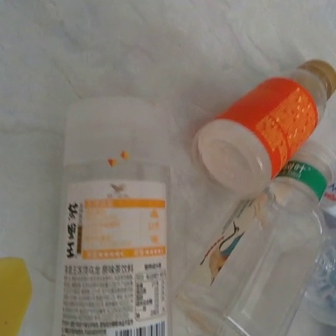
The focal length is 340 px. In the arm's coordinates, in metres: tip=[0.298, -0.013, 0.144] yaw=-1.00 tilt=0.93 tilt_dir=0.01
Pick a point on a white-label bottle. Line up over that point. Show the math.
White-label bottle: pixel (114, 259)
Spot straight below the gripper: (102, 265)
Error right in the image ≈ 0.005 m
Error up in the image ≈ 0.003 m
Image right, in the arm's axes = (cos(yaw), sin(yaw)) = (cos(-1.00), sin(-1.00)) = (0.540, -0.841)
Image up, in the arm's axes = (-sin(yaw), cos(yaw)) = (0.841, 0.540)
Move = error right × image right + error up × image up = 0.005 × (0.540, -0.841) + 0.003 × (0.841, 0.540) = (0.005, -0.003) m
Goal = tip + move = (0.298, -0.013) + (0.005, -0.003) = (0.303, -0.016) m
Length of the move = √(0.005² + (-0.003)²) = 0.006 m
Lined up before moving (within 0.02 m)? 0.006 < 0.02, so yes
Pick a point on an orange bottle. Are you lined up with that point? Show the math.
Orange bottle: pixel (267, 132)
Spot straight below the gripper: (102, 265)
Error right in the image ≈ 0.095 m
Error up in the image ≈ 0.076 m
Image right, in the arm's axes = (cos(yaw), sin(yaw)) = (cos(-1.00), sin(-1.00)) = (0.540, -0.841)
Image up, in the arm's axes = (-sin(yaw), cos(yaw)) = (0.841, 0.540)
Move = error right × image right + error up × image up = 0.095 × (0.540, -0.841) + 0.076 × (0.841, 0.540) = (0.115, -0.039) m
Goal = tip + move = (0.298, -0.013) + (0.115, -0.039) = (0.413, -0.052) m
Length of the move = √(0.115² + (-0.039)²) = 0.121 m
Lined up (within 0.02 m)? 0.121 ≥ 0.02, so no
